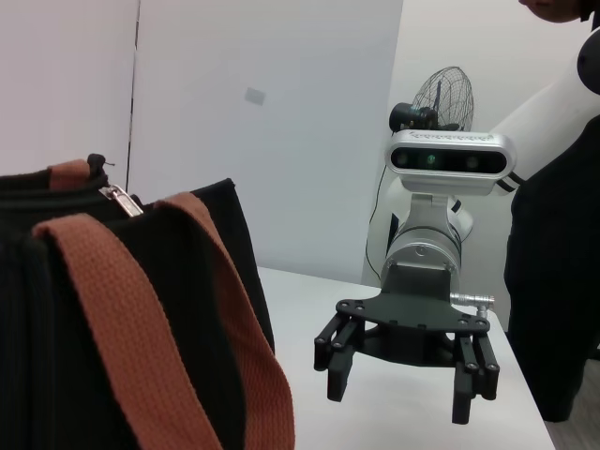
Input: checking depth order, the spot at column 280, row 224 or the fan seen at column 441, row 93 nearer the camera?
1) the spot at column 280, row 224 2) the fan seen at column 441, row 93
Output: 1
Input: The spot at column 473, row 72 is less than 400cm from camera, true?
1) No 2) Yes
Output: 2
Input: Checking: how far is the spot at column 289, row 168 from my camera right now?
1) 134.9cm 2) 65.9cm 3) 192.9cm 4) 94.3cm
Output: 4
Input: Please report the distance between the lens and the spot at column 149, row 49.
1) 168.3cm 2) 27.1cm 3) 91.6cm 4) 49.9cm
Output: 3
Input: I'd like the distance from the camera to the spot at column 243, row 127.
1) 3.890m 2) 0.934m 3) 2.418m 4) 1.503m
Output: 2
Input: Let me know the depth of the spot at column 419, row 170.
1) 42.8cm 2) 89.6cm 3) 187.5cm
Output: 1
